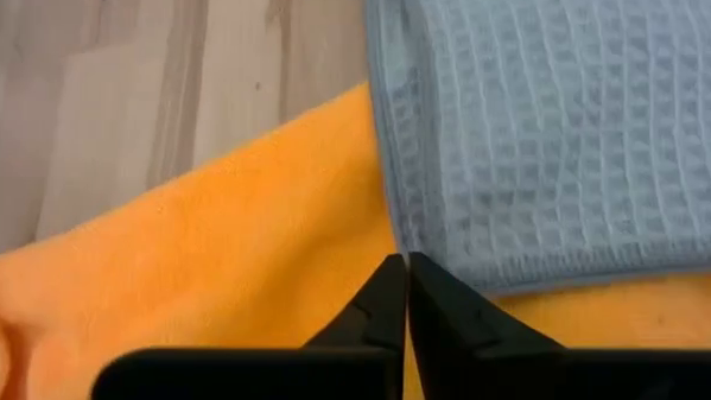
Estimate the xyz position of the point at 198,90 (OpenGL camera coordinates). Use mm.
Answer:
(-77, 53, -190)

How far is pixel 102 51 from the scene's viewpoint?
0.215 m

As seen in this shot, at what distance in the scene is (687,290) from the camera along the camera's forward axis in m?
0.105

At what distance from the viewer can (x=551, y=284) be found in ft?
0.358

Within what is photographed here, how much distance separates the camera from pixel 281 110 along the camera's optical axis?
17.3 cm

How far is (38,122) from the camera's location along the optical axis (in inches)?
8.65

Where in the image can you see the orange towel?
(222, 260)

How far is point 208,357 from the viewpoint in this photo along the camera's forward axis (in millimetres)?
35

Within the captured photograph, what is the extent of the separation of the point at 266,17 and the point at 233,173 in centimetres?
8.4

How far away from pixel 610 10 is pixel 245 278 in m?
0.149

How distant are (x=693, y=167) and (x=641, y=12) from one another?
51 millimetres

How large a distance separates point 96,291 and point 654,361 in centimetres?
18.6

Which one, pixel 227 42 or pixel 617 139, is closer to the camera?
pixel 617 139

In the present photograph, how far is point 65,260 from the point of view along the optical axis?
6.64 inches

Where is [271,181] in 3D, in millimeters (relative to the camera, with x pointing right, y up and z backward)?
(-32, 7, -146)

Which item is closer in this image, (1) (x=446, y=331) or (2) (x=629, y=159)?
(1) (x=446, y=331)

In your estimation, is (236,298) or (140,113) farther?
(140,113)

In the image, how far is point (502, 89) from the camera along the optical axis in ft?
0.391
